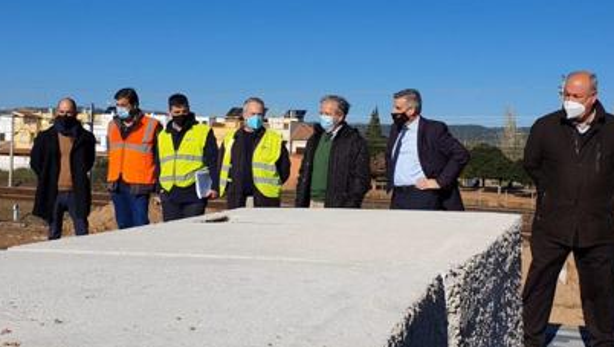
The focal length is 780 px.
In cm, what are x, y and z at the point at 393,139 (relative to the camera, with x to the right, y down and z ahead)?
(72, -28, 642)

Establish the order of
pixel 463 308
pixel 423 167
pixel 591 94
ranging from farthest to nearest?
1. pixel 423 167
2. pixel 591 94
3. pixel 463 308

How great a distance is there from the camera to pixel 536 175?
5.20m

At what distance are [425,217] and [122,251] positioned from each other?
192cm

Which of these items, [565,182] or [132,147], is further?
[132,147]

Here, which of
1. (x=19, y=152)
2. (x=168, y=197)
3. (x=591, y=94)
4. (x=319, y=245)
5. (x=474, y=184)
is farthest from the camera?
(x=19, y=152)

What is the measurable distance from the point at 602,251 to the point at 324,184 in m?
2.68

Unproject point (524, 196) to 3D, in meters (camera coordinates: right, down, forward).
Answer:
(11.91, 1.25, 42.33)

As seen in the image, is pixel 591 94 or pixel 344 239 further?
pixel 591 94

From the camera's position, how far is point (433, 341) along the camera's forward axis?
205cm

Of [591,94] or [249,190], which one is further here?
[249,190]

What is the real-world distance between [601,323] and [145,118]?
462 centimetres

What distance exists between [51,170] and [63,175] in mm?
126

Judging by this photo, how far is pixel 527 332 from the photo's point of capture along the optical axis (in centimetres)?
518

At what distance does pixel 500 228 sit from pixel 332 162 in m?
3.25

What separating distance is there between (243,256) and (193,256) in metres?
0.16

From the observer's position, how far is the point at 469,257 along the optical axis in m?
2.53

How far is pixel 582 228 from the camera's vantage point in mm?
4895

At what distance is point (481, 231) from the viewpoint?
3375mm

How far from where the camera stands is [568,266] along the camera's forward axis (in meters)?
10.9

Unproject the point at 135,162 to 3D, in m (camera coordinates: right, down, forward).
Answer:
(-1.65, -0.10, 7.51)

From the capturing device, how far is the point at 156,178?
756 centimetres

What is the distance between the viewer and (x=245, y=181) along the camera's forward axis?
24.0 ft
